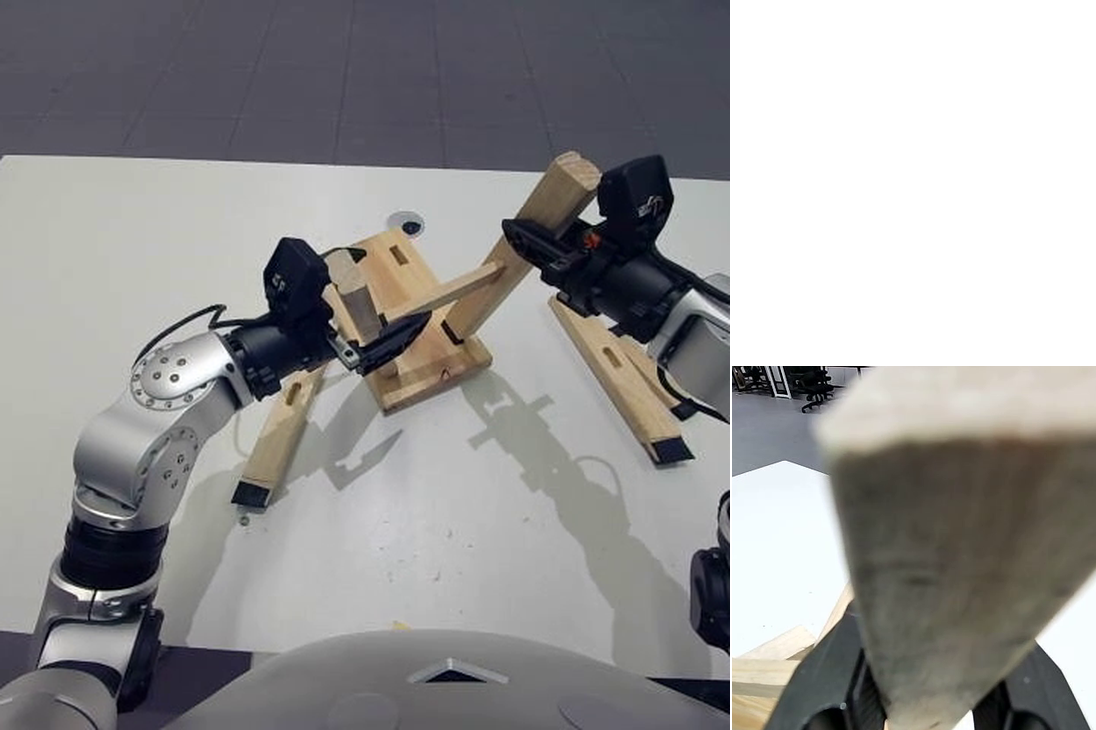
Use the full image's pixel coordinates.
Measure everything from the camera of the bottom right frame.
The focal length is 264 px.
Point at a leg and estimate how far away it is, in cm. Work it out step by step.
Location: (978, 546)
Opposite edges: (853, 384), (1074, 594)
Apparent size = sqrt((1074 - 853)**2 + (594 - 384)**2) = 305 px
Actual size ~ 4.6 cm
Distance = focal length * actual size / apparent size = 264 * 4.6 / 305 = 4.0 cm
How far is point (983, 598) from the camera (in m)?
0.04
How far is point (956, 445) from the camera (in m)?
0.03
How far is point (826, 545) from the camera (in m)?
0.44
